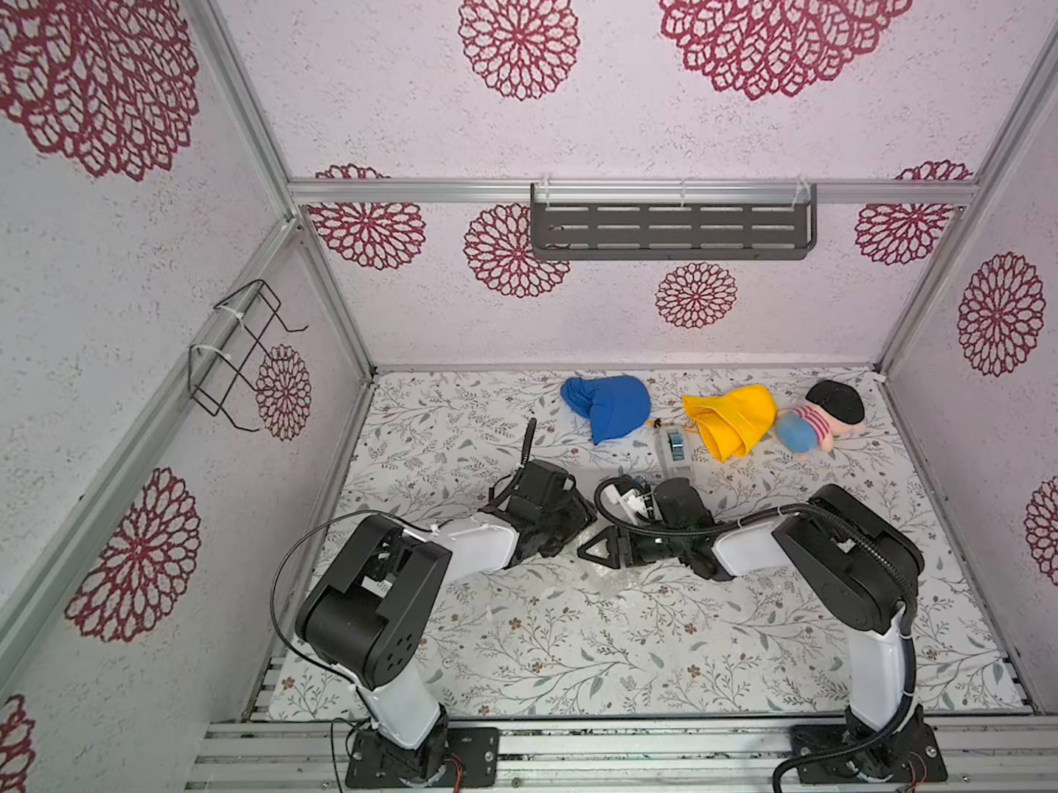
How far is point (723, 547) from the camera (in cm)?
72.4
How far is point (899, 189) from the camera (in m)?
0.955
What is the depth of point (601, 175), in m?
0.946
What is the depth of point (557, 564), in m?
0.939
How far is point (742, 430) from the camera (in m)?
1.045
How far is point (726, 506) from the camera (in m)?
1.020
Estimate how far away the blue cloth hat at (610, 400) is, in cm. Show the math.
Edges: (578, 413), (643, 386)
Real size ≈ 15.5 cm
Apparent size = sqrt((643 - 578)^2 + (413 - 386)^2) = 70 px
Focal length ≈ 550 px
Distance = focal length * real size / apparent size = 550 * 15.5 / 70 = 121.8 cm
